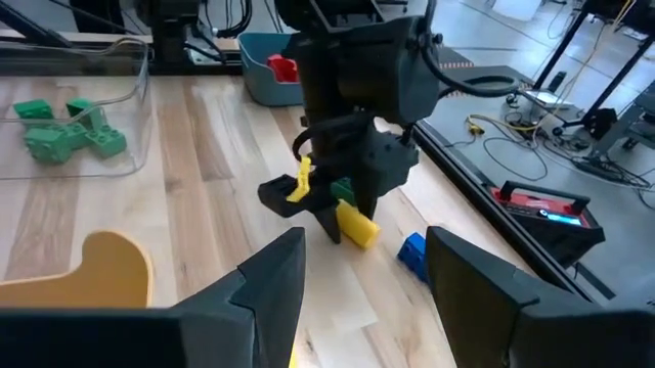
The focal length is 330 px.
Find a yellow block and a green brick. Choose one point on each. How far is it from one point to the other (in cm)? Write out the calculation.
Yellow block: pixel (360, 229), depth ≈ 38.5 cm
Green brick: pixel (107, 141), depth ≈ 41.1 cm
Gap in the image plane ≈ 33.1 cm
Depth gap = 41.1 - 38.5 = 2.6 cm
Distance = sqrt(gap in the image plane^2 + depth gap^2) = sqrt(33.1^2 + 2.6^2) = 33.2 cm
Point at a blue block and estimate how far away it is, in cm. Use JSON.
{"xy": [412, 250], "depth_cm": 36.8}
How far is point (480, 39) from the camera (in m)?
4.497
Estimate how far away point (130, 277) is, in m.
0.214
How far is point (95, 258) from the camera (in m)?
0.217
